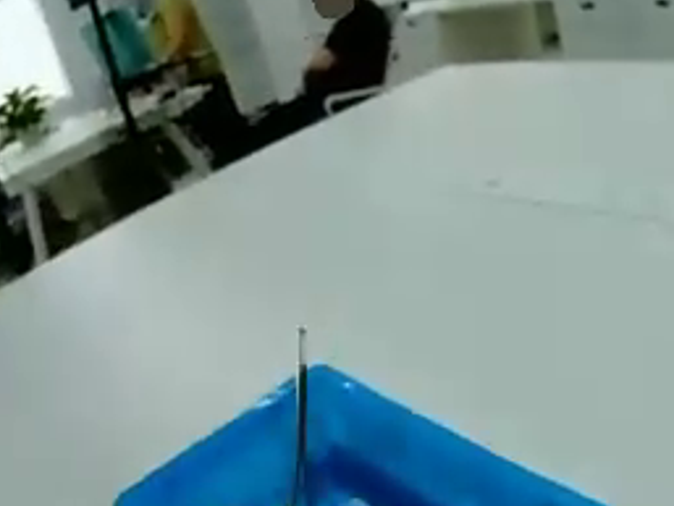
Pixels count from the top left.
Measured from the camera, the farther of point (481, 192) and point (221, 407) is point (481, 192).
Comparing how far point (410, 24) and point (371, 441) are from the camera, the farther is point (410, 24).
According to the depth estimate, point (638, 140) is 54.5 cm from the camera.
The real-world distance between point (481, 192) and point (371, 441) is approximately 34.1 cm.
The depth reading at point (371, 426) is 24.1 cm.
